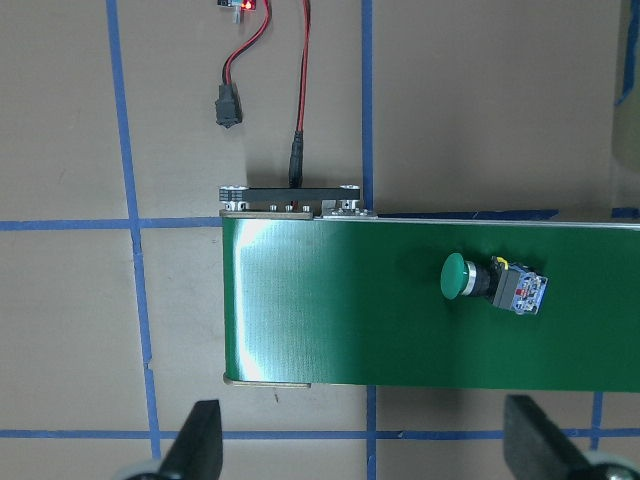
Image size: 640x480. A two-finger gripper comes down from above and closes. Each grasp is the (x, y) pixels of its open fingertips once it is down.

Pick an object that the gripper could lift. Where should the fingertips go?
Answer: [[483, 311], [495, 243]]

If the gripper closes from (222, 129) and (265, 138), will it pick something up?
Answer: No

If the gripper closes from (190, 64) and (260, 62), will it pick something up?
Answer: No

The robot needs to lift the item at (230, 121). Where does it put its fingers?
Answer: [[207, 108], [249, 103]]

